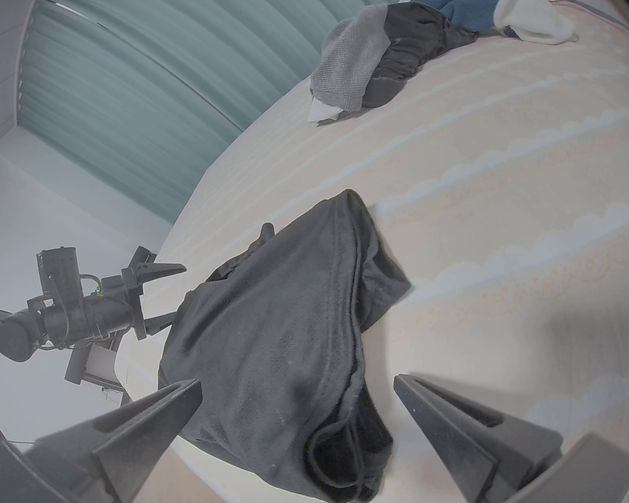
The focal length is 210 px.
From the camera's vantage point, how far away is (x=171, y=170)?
1727mm

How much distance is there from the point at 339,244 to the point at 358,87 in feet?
0.80

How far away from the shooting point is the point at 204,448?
128 millimetres

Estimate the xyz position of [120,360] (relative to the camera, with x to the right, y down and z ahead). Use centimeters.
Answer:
(-73.9, 40.3, 54.2)

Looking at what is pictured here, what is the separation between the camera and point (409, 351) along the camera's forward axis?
0.10 metres

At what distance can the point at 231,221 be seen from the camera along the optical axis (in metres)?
0.38

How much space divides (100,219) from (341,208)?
278.0 cm

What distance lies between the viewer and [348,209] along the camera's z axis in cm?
15.7

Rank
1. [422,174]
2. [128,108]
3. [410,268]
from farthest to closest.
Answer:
[128,108], [422,174], [410,268]

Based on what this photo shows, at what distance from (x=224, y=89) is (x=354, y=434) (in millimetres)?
1803

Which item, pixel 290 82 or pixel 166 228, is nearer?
pixel 290 82

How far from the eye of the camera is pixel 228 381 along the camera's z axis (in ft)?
0.46

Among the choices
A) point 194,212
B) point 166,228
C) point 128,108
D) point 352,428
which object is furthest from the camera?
point 166,228

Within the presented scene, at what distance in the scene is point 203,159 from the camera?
167.0 centimetres

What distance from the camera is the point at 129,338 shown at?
1.872ft

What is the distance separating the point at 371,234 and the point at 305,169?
187 mm

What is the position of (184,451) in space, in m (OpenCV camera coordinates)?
(-0.144, 0.224, 0.147)

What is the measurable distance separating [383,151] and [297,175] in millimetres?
131

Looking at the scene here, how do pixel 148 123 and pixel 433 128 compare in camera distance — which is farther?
pixel 148 123

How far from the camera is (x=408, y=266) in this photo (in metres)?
0.13

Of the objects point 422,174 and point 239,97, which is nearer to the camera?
point 422,174

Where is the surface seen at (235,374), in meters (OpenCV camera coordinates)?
(-0.060, 0.094, 0.139)

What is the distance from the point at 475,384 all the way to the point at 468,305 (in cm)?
3.9
